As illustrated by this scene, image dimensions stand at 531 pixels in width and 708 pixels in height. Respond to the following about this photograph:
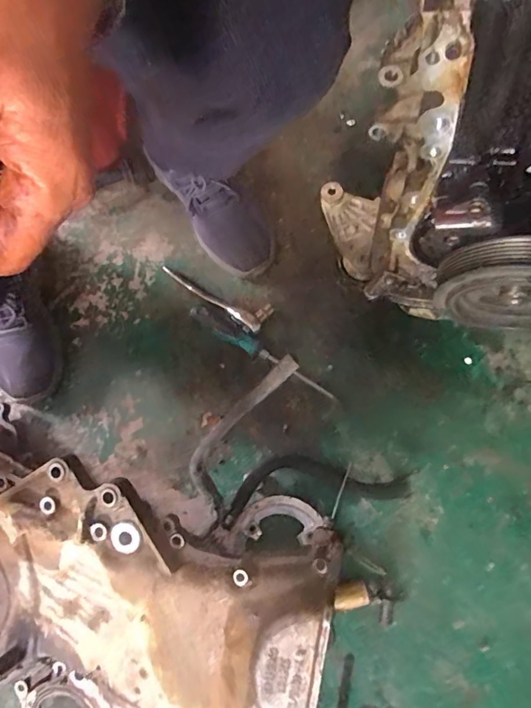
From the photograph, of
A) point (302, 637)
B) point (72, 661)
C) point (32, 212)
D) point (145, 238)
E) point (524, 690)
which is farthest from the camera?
point (145, 238)

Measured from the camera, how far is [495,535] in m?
0.545

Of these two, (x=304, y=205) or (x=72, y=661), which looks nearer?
(x=72, y=661)

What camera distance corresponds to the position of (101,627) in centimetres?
40.2

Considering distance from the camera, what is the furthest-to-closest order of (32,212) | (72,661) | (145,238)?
1. (145,238)
2. (72,661)
3. (32,212)

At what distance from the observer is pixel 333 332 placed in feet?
2.052

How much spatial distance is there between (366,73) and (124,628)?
2.427ft

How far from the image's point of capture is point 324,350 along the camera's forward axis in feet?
2.007

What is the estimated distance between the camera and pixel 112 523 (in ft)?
1.346

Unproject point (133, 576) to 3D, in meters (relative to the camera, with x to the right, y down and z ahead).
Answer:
(-0.116, 0.196, 0.401)

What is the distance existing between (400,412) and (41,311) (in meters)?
0.511

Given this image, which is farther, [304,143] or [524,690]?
[304,143]

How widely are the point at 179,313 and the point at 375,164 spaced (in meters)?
0.363

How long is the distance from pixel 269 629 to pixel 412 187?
357mm

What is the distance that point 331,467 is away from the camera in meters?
0.575

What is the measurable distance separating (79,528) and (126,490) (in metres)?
0.055

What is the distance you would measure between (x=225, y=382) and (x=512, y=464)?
0.378 metres

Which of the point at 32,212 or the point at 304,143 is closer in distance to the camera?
the point at 32,212

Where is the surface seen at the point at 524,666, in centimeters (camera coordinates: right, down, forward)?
(29.1, 35.0, 51.0)

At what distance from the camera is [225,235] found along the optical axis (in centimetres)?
60.5

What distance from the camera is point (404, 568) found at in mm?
537

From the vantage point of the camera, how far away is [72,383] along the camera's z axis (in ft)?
2.022

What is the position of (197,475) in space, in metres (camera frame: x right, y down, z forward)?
(-0.076, 0.136, 0.511)
